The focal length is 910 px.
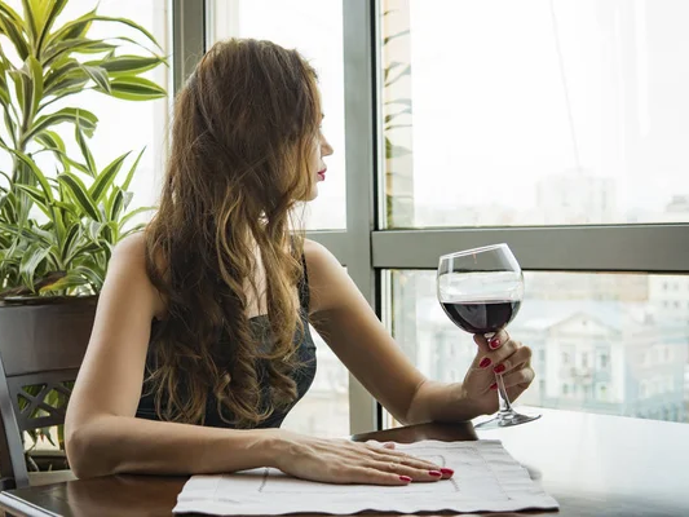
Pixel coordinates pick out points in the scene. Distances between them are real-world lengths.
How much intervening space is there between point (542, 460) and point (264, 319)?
666 mm

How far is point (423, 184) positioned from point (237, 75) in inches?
43.9

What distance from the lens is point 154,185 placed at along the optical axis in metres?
3.46

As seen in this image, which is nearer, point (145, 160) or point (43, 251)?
point (43, 251)

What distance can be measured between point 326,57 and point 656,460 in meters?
2.09

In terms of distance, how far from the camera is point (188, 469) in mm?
1113

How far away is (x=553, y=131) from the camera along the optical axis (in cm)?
239

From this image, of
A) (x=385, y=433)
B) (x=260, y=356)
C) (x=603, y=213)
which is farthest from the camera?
(x=603, y=213)

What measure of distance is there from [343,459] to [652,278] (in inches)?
52.3

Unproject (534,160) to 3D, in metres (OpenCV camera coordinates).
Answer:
(0.51, -0.26, 2.44)

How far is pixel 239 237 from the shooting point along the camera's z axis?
167cm

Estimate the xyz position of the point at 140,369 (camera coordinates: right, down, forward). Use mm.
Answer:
(-314, 170, 1398)

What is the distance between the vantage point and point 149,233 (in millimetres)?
1640

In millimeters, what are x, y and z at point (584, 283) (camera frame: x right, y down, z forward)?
(605, 63, 2288)

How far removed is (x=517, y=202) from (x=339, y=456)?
1.51 m

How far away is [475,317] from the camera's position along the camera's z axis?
129 cm

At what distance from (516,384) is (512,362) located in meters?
0.06

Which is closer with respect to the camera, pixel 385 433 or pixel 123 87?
pixel 385 433

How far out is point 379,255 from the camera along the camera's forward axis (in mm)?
2701

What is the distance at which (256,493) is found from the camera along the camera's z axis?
1.01 meters

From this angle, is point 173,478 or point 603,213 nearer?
point 173,478

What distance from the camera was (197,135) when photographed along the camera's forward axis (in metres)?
1.70

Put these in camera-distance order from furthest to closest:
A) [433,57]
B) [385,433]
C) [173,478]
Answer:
[433,57] → [385,433] → [173,478]
